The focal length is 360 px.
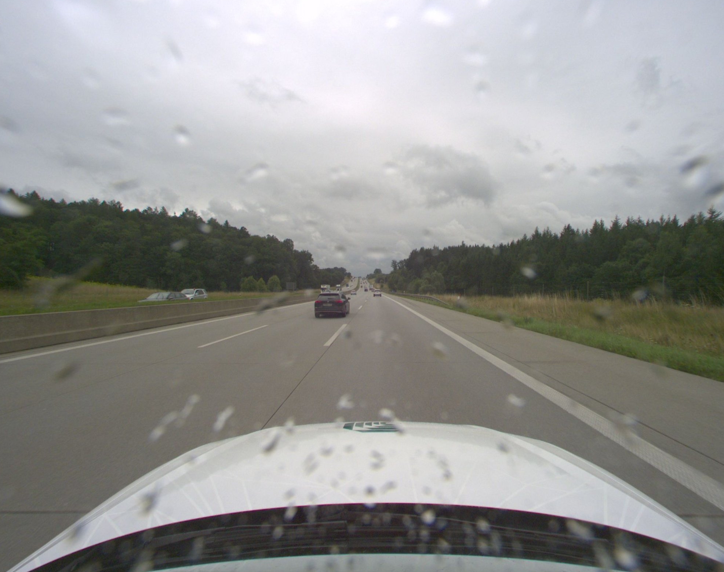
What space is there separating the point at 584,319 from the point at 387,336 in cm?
1000

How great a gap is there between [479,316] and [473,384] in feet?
46.1

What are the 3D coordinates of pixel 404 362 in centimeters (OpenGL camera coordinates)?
(90, -156, -735)

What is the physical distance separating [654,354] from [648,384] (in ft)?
7.86

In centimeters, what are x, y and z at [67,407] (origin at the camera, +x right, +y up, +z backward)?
(-390, -159, -479)

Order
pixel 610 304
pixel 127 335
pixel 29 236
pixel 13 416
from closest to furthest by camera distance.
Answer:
1. pixel 13 416
2. pixel 127 335
3. pixel 610 304
4. pixel 29 236

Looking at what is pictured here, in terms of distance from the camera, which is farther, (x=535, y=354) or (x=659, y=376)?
(x=535, y=354)

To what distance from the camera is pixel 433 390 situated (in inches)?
208

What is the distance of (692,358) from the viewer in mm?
6625

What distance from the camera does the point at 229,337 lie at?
11824mm

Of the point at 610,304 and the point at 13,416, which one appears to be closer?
the point at 13,416

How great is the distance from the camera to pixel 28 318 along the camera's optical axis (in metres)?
10.3

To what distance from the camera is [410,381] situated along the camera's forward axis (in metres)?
5.83

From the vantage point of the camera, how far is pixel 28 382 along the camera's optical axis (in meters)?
6.29

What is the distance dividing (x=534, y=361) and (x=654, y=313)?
1021 cm

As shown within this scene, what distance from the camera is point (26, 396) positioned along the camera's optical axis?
17.9ft

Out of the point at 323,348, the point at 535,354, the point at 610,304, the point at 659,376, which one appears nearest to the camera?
the point at 659,376

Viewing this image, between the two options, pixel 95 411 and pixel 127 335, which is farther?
pixel 127 335

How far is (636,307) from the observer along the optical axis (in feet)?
48.1

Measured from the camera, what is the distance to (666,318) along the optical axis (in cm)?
1257

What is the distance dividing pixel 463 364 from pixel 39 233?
57.6m

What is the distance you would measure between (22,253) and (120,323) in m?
43.0

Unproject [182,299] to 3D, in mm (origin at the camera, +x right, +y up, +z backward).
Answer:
(-11066, -849, -22167)
